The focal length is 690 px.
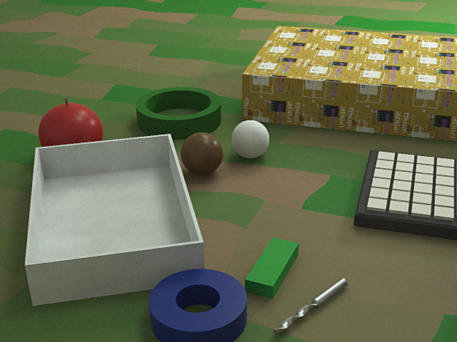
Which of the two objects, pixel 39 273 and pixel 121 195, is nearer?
pixel 39 273

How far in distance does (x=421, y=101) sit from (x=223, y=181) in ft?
0.777

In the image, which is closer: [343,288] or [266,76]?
[343,288]

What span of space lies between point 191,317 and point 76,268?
0.099 m

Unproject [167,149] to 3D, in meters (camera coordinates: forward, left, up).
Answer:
(0.700, 0.062, 0.021)

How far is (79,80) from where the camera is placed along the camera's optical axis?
0.938 metres

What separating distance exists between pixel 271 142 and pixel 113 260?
0.295m

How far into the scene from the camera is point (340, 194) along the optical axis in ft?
2.160

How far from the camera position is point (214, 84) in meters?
0.916

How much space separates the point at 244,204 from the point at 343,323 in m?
0.181

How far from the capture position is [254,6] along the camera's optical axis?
1.253 metres

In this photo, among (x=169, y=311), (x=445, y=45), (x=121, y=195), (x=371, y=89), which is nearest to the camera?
(x=169, y=311)

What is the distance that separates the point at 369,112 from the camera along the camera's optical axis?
76.5 cm

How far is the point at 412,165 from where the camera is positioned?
2.204 feet

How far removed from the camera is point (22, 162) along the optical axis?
28.64 inches

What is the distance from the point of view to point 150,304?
0.491m

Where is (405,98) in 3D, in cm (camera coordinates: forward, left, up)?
(74.6, -19.1, 7.8)
